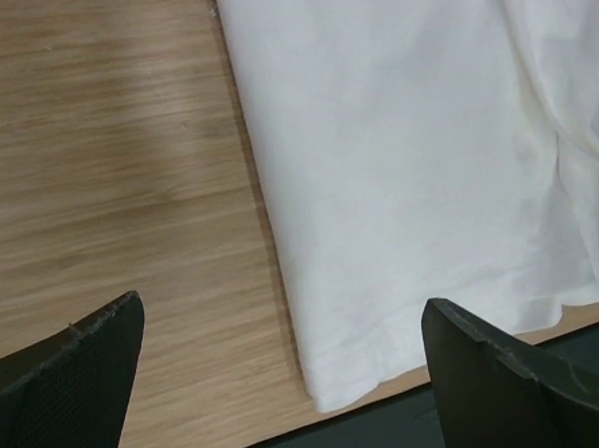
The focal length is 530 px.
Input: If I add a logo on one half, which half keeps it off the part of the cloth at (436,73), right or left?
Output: left
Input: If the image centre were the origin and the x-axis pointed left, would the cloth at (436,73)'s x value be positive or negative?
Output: negative
